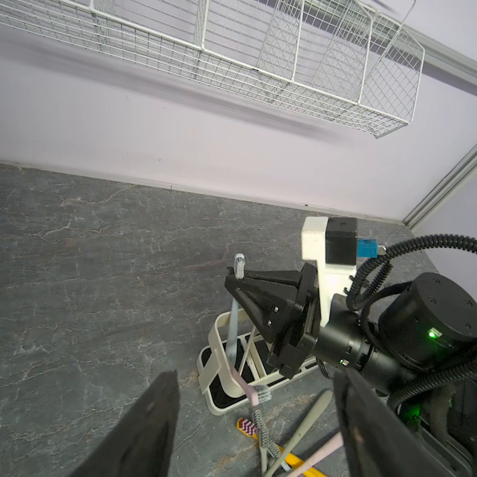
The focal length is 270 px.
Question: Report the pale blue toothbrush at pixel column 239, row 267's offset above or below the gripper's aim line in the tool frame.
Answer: 7.2 cm down

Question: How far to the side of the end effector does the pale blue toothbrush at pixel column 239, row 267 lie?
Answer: 1.4 cm left

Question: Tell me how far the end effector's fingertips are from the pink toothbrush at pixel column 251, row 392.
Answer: 21.1 cm

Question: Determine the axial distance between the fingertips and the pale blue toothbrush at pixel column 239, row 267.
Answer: 18.3 cm

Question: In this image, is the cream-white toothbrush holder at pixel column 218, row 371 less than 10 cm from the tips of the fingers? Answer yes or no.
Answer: no

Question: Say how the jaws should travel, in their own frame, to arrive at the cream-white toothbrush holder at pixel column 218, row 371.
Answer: 4.0 cm left, 18.7 cm down and 15.1 cm forward

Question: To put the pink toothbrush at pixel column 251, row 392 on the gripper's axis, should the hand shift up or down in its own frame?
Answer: down

